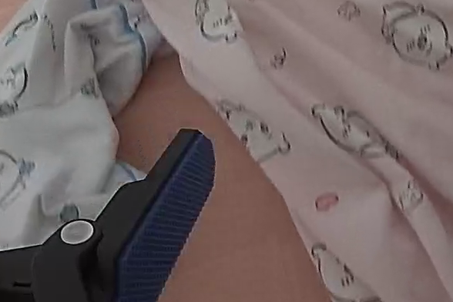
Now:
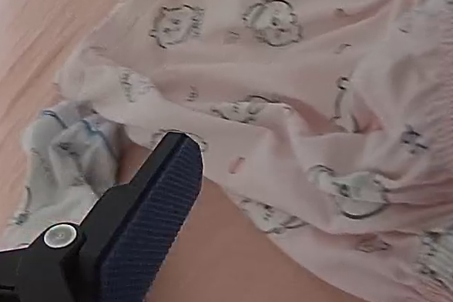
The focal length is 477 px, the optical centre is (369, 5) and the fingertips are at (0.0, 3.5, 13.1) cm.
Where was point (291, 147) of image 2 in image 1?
[411, 225]
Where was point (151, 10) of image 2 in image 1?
out of view
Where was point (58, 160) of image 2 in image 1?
[73, 44]
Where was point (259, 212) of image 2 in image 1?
[334, 270]
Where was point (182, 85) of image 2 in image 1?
[270, 39]
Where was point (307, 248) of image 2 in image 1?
out of view
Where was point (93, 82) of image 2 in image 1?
out of view
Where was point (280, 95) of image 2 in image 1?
[399, 144]
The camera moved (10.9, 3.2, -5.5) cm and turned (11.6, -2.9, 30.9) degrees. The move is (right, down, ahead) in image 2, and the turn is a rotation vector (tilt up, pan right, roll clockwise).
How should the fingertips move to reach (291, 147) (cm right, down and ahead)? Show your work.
Match in image 1: (411, 225)
Lens distortion: large, but it has little effect on this depth
Without the rotation = (411, 225) rotated by (-11.6, 2.9, -30.9) degrees = (590, 285)
Disparity in x = 590 - 291 = 299 px
Pixels from centre = 590 - 369 = 221 px
Depth = (focal length * move right - pixels from centre * move ahead) / disparity = (477 * 10.9 - 221 * (-5.5)) / 299 = (5199.3 - (-1215.5)) / 299 = 6414.8 / 299 = 21.5 cm
Right of the camera: about -3.7 cm
Down from the camera: about 6.7 cm
From the fingertips = (right, down, depth) - fingertips = (-3.7, 6.7, 21.5) - (0.0, 3.5, 13.1) = (-3.7, 3.2, 8.4) cm
Between the fingers? no
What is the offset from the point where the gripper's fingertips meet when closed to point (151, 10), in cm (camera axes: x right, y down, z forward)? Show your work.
Match in image 1: out of view, so can't triangulate
Depth: about 33.6 cm
Right of the camera: about -16.6 cm
Down from the camera: about 0.4 cm
From the fingertips = (right, down, depth) - fingertips = (-16.6, 0.4, 33.6) - (0.0, 3.5, 13.1) = (-16.6, -3.1, 20.5) cm
Between the fingers? no
